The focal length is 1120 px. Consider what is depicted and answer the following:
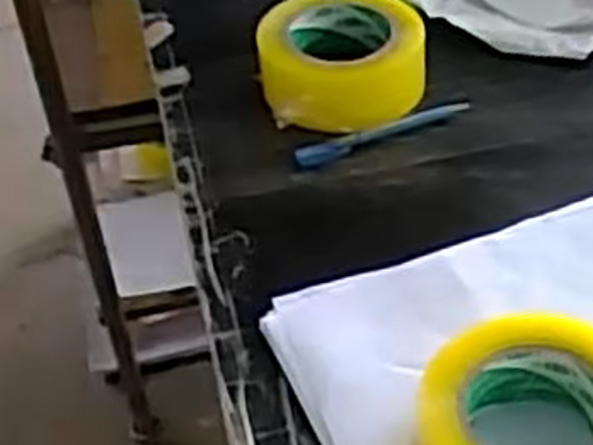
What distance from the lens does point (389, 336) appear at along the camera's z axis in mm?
678

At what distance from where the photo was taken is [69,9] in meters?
1.491

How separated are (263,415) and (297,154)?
222 mm

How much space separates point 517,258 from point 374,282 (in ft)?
0.307

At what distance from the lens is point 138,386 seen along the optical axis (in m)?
1.542

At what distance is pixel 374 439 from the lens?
2.043ft

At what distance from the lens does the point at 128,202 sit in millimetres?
1790

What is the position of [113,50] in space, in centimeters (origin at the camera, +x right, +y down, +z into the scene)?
(-22.8, -21.8, 147.9)

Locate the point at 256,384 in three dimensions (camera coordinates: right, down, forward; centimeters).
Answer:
(-2.3, 9.6, 67.0)

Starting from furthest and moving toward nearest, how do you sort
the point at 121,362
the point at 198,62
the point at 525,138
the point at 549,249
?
the point at 121,362
the point at 198,62
the point at 525,138
the point at 549,249

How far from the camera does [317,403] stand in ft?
2.157

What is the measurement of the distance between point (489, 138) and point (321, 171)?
125 millimetres

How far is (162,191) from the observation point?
1773mm

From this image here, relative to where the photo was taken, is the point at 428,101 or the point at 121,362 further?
the point at 121,362

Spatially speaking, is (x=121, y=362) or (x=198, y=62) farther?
(x=121, y=362)

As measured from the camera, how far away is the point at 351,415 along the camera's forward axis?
2.111 feet

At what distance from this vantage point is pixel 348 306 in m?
0.704

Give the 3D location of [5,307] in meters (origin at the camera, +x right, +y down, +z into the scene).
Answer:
(-0.487, 0.146, 1.991)

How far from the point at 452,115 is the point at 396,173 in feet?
0.231

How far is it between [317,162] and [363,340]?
167 millimetres

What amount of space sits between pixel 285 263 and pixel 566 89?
0.269m

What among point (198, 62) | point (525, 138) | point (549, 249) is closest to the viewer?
point (549, 249)
